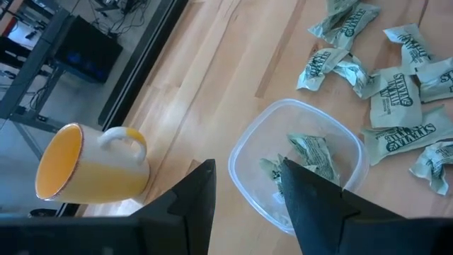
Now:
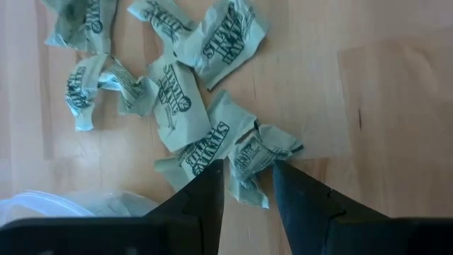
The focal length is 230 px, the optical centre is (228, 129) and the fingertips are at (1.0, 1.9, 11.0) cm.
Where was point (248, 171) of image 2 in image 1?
[447, 159]
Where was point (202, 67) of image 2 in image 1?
[431, 85]
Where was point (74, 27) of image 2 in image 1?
[330, 26]
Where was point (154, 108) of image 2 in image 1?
[372, 96]
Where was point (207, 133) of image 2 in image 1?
[413, 126]
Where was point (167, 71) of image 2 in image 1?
[397, 78]
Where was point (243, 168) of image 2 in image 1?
[444, 156]
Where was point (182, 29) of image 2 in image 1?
[426, 56]
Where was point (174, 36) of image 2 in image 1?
[417, 58]
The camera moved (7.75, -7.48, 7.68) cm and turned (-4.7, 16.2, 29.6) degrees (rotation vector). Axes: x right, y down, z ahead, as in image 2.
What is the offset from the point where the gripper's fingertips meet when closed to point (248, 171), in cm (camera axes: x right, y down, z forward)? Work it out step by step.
Match in image 1: (447, 159)
Lens distortion: small
Without the rotation = (447, 159) rotated by (4.7, -16.2, -29.6) degrees = (336, 59)
Parallax in y = 59 − 171 = -112 px
Pixels from centre = 59 − 129 = -70 px
Depth = (focal length × move down − pixels from centre × move ahead) ÷ parallax = (230 × (-7.48) − (-70) × 7.68) ÷ (-112) = (-1720.4 − (-537.6)) ÷ (-112) = -1182.8 ÷ (-112) = 10.6 cm
Right of the camera = (x − centre x) × depth ÷ focal length = (248 − 228) × 10.6 ÷ 230 = 0.9 cm
Down from the camera = (y − centre y) × depth ÷ focal length = (171 − 129) × 10.6 ÷ 230 = 1.9 cm
Offset = (right, down, depth) − fingertips = (0.9, 1.9, 10.6) − (1.0, 1.9, 11.0) = (-0.1, 0.0, -0.4) cm
Between the fingers? yes
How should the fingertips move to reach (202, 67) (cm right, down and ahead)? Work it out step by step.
Match in image 1: (431, 85)
Lens distortion: small
Without the rotation = (431, 85) rotated by (4.7, -16.2, -29.6) degrees = (299, 6)
Parallax in x = 299 − 202 = 97 px
Pixels from centre = 299 − 228 = 71 px
Depth = (focal length × move right − pixels from centre × move ahead) ÷ parallax = (230 × 7.75 − 71 × 7.68) ÷ 97 = (1782.5 − 545.28) ÷ 97 = 1237.22 ÷ 97 = 12.8 cm
Right of the camera = (x − centre x) × depth ÷ focal length = (202 − 228) × 12.8 ÷ 230 = -1.4 cm
Down from the camera = (y − centre y) × depth ÷ focal length = (67 − 129) × 12.8 ÷ 230 = -3.5 cm
Offset = (right, down, depth) − fingertips = (-1.4, -3.5, 12.8) − (1.0, 1.9, 11.0) = (-2.4, -5.4, 1.8) cm
Between the fingers? no
